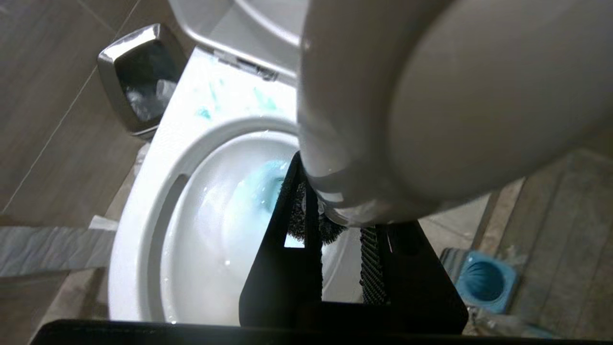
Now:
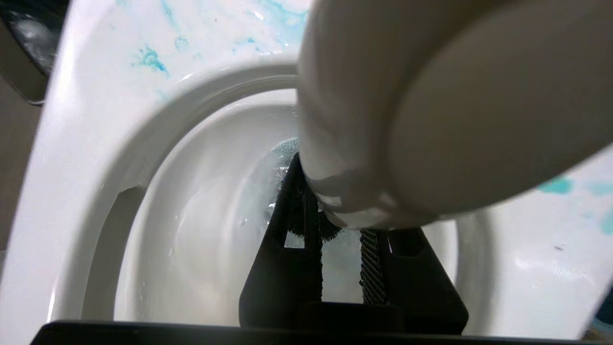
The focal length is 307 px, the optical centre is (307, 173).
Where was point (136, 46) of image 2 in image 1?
[197, 107]
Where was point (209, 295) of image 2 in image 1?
[212, 250]
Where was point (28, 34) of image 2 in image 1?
[132, 99]
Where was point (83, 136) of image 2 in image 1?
[171, 144]
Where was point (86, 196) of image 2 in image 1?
[168, 169]
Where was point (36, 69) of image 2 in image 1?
[136, 116]
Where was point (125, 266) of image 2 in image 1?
[172, 217]
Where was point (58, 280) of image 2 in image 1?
[149, 206]
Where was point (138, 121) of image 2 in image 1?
[195, 139]
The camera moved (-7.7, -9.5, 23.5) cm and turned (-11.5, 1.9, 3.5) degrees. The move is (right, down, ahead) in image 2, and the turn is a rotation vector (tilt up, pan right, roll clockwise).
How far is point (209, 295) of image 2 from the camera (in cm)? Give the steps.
In image 1: (212, 250)
Lens distortion: small
Corrected for the turn = (212, 250) rotated by (11.5, -1.9, -3.5) degrees = (207, 193)
Disparity in y = 193 - 295 = -102 px
Pixels from centre = 193 - 173 = 20 px
Depth = (focal length · move down - pixels from centre · move ahead) / disparity = (307 · (-9.5) - 20 · 23.5) / (-102) = (-2916.5 - 470) / (-102) = -3386.5 / (-102) = 33.2 cm
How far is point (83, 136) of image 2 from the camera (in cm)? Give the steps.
In image 1: (171, 144)
Lens distortion: small
Corrected for the turn = (171, 144) rotated by (11.5, -1.9, -3.5) degrees = (150, 88)
Disparity in x = 150 - 83 = 67 px
Pixels from centre = 150 - 307 = -157 px
Depth = (focal length · move right - pixels from centre · move ahead) / disparity = (307 · (-7.7) - (-157) · 23.5) / 67 = (-2363.9 - (-3689.5)) / 67 = 1325.6 / 67 = 19.8 cm
